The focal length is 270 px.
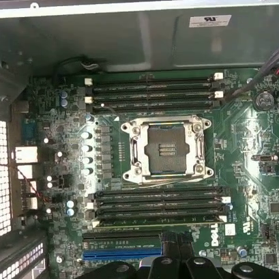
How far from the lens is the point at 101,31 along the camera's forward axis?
0.222 m

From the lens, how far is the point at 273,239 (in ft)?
0.957

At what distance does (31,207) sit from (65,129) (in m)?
0.094

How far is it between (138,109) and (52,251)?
193mm

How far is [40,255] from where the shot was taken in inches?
11.62

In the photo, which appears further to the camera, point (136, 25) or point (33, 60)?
point (33, 60)

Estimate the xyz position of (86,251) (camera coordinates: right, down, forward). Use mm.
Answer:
(-60, 129, 307)

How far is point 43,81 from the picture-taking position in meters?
0.325

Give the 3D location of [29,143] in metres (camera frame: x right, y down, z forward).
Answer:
(-0.125, 0.005, 0.315)

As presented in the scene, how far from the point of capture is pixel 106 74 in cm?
31.8

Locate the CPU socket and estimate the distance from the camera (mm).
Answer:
(165, 151), 306 mm

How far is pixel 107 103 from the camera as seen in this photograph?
314 mm

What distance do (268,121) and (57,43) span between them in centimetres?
23.7

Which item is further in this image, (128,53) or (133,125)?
(133,125)

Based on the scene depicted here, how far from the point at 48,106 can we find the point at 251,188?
0.835 feet

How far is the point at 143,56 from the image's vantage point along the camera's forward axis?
0.917ft

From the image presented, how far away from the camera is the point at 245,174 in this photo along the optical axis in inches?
11.79
